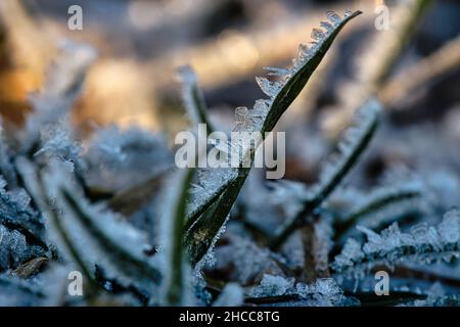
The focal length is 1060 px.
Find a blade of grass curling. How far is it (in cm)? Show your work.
Position in the image: (176, 240)
Edge pixels: (173, 305), (180, 170)
Size in the image = √((180 − 173)² + (305 − 170)²) = 135 px
Physical size ≈ 1.9 cm
Depth = focal length × physical size ÷ size in the image = 1060 × 1.9 ÷ 135 = 14.9 cm
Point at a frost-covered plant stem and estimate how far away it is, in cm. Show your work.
Position in the image: (264, 126)
Edge pixels: (190, 259), (333, 13)
Size in the image = √((333 − 190)² + (259 − 13)²) = 285 px
Physical size ≈ 4.2 cm
Depth = focal length × physical size ÷ size in the image = 1060 × 4.2 ÷ 285 = 15.6 cm
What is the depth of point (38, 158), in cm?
19.0
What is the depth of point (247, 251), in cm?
18.7
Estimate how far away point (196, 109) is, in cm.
19.5
